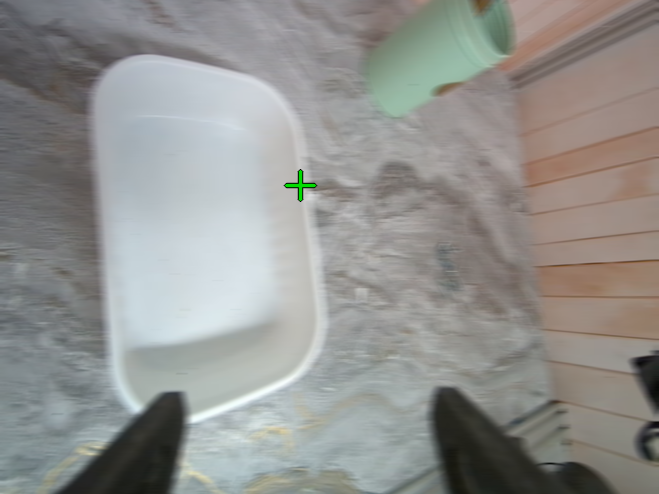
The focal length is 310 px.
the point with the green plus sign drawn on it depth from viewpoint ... 0.28 metres
